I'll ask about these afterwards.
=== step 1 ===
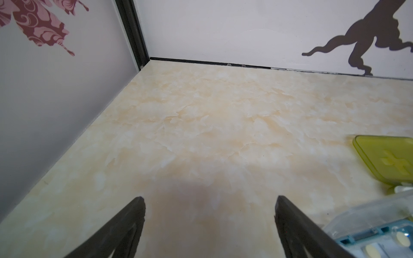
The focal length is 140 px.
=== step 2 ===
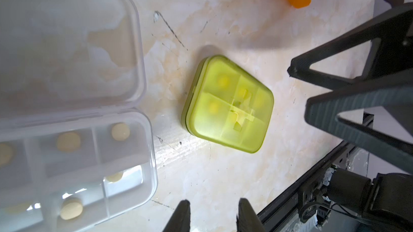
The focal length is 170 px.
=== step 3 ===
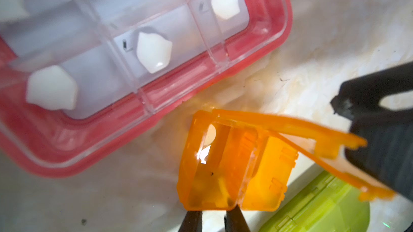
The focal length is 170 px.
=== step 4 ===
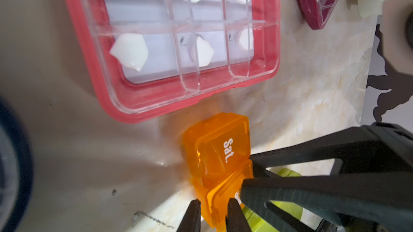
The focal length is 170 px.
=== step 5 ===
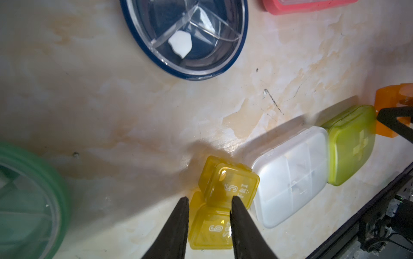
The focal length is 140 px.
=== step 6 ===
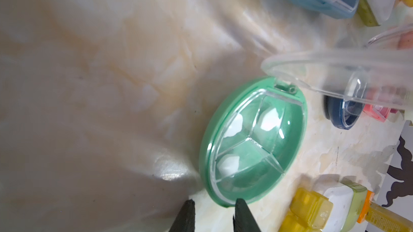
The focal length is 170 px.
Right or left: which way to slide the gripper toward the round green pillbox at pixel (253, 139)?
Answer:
With the gripper as reference, the round green pillbox at pixel (253, 139) sits to the right.
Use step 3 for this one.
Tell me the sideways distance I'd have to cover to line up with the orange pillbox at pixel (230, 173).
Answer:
The left/right displacement of the orange pillbox at pixel (230, 173) relative to the tool tip is 1cm right.
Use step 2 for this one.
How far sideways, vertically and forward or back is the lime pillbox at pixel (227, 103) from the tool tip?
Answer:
The gripper-frame move from the fingertips to the lime pillbox at pixel (227, 103) is 1cm right, 3cm up and 8cm forward.
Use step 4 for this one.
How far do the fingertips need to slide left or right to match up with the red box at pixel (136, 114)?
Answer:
The TCP must translate sideways to align with the red box at pixel (136, 114), by 3cm left.
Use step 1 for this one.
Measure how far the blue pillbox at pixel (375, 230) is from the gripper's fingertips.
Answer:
Distance from the fingertips to the blue pillbox at pixel (375, 230): 18cm.
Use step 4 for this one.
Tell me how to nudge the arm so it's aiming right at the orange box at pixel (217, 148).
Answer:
To aim the arm at the orange box at pixel (217, 148), jog it 0cm right and 3cm up.
